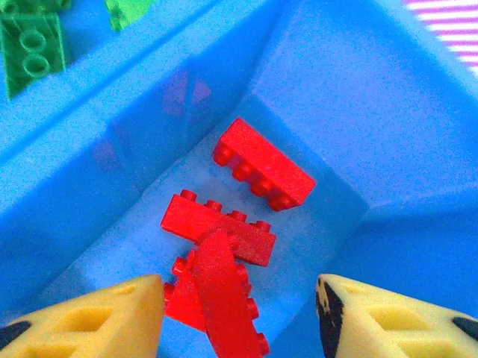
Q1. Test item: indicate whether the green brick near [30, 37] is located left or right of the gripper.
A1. It's left for the green brick near [30, 37].

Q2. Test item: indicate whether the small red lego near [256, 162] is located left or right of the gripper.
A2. It's right for the small red lego near [256, 162].

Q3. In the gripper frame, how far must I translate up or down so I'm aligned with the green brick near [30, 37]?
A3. The gripper should go 7.2 cm up.

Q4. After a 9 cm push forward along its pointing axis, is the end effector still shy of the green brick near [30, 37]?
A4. Yes

